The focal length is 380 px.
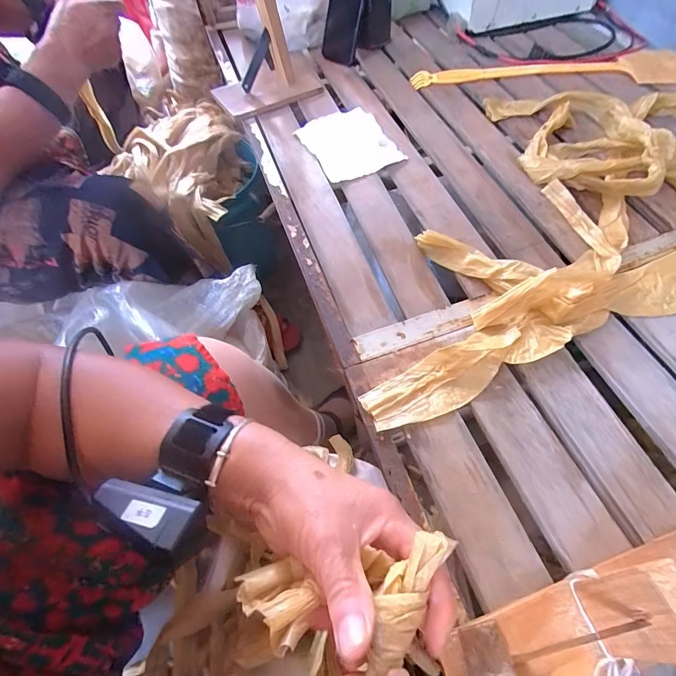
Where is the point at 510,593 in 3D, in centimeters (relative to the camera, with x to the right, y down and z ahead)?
(13.5, 19.8, 28.3)

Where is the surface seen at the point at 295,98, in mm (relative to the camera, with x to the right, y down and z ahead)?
(-68, -408, 661)

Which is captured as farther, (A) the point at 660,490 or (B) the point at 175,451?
(A) the point at 660,490

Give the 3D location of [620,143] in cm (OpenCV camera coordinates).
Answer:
(40.6, -27.8, 52.1)

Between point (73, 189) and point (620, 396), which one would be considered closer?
point (620, 396)

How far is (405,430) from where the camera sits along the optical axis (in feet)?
1.206

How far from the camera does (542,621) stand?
0.833 feet

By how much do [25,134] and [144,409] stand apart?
0.477m

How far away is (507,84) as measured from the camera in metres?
0.704

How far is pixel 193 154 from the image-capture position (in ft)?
2.431

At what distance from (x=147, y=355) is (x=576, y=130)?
716 mm

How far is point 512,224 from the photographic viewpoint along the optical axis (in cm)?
49.9

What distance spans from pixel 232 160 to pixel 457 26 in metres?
0.521

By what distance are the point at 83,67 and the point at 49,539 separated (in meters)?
0.635

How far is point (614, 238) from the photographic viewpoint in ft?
1.519

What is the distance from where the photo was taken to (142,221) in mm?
524

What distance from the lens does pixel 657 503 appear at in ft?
0.996

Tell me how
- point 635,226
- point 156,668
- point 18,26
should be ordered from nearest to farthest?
1. point 156,668
2. point 635,226
3. point 18,26

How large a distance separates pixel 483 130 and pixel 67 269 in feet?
2.132

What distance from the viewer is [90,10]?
1.626 feet

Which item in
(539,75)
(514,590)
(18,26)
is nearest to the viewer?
(514,590)

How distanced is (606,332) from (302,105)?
1.973ft

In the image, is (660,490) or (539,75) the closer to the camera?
(660,490)
